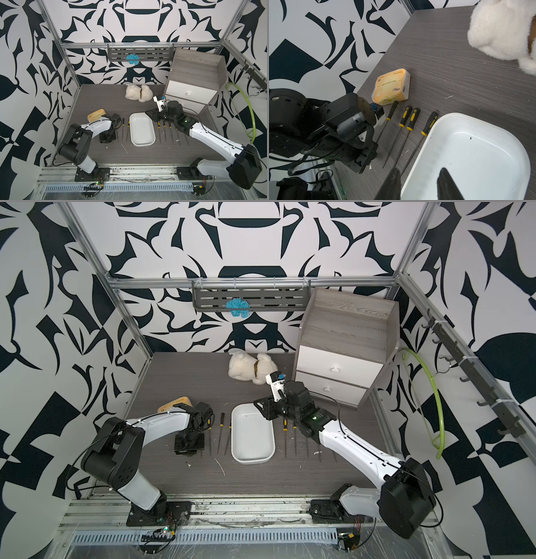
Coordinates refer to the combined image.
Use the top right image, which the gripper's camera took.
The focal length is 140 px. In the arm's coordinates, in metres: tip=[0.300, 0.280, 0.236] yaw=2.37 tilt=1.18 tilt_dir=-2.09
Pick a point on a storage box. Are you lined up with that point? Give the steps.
Storage box: pixel (478, 163)
Where the gripper would land, going straight down: (487, 195)
Offset right in the picture ≈ -0.003 m
Offset up in the picture ≈ 0.049 m
Picture right, in the arm's axes = (cos(yaw), sin(yaw)) = (cos(2.37), sin(2.37)) = (-0.717, 0.697)
Picture up, in the arm's axes = (-sin(yaw), cos(yaw)) = (-0.697, -0.717)
Move = offset right × picture right + offset up × picture up = -0.003 × (-0.717, 0.697) + 0.049 × (-0.697, -0.717) = (-0.032, -0.037) m
Goal = tip + move = (0.300, 0.280) + (-0.032, -0.037) = (0.268, 0.243) m
Distance to move = √((-0.032)² + (-0.037)²) = 0.049 m
Lined up (within 0.02 m)? 0.049 ≥ 0.02, so no
